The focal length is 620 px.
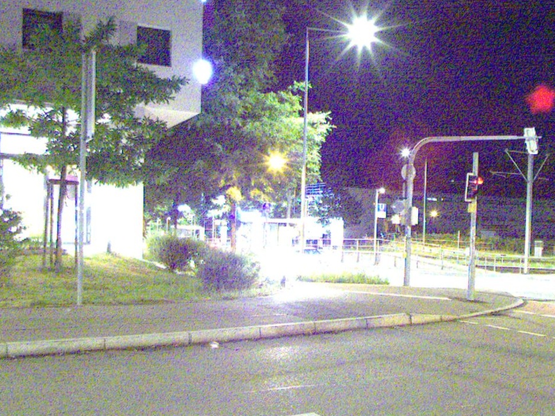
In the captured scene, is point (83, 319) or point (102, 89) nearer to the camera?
point (83, 319)

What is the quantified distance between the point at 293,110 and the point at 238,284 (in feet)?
70.8

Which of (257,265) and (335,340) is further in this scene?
(257,265)

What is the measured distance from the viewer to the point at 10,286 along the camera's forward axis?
36.1 ft

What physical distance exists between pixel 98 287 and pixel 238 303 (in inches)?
104

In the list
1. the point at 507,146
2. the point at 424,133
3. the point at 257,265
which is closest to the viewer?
the point at 257,265

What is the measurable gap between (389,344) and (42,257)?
9818 millimetres

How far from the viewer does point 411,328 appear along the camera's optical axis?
9.60m

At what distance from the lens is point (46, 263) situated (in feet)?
46.3

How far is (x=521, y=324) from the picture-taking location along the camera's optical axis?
10.5m

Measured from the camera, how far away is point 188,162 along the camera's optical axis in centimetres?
3129

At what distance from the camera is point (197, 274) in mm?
12320

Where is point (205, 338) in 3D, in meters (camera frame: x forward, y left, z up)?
(7.98, 0.93, -1.63)

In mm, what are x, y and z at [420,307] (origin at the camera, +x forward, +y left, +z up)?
(11437, -2631, -1772)

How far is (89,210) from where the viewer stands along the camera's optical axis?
20.8 metres

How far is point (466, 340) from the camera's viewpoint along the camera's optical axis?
8.63 metres

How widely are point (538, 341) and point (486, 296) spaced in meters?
5.89

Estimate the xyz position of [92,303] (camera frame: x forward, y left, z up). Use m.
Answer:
(9.19, 2.75, -1.37)

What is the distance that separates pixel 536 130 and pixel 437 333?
18.7 metres

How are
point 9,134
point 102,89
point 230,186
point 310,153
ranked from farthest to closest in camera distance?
point 310,153
point 230,186
point 9,134
point 102,89

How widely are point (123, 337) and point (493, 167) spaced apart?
3369cm

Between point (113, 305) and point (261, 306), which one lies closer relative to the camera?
point (113, 305)

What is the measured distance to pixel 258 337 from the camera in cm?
814
